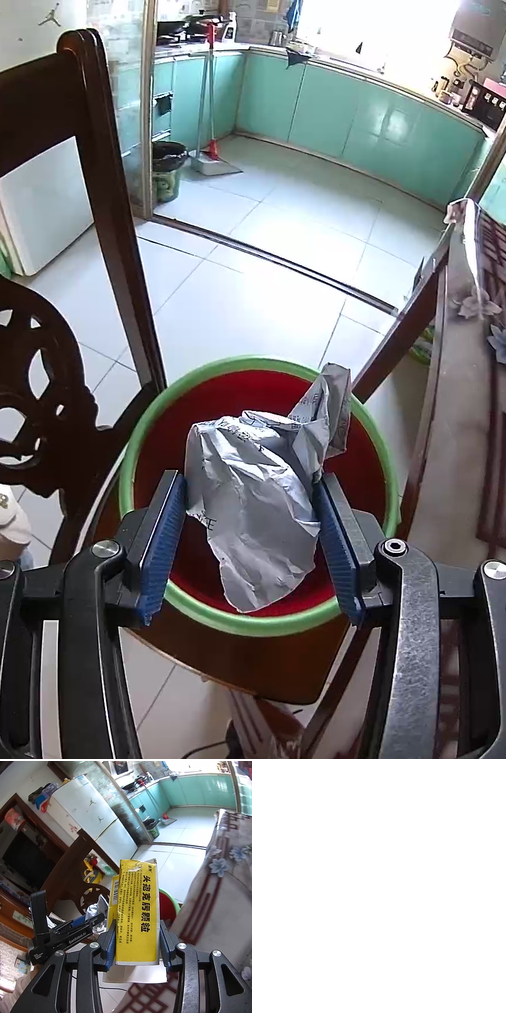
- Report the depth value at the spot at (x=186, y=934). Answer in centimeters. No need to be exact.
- 21cm
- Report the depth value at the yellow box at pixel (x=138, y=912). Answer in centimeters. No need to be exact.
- 10cm
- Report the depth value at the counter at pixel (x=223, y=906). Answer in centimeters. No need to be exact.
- 19cm
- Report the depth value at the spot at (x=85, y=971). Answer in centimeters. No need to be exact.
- 5cm
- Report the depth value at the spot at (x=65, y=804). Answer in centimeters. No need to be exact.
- 94cm
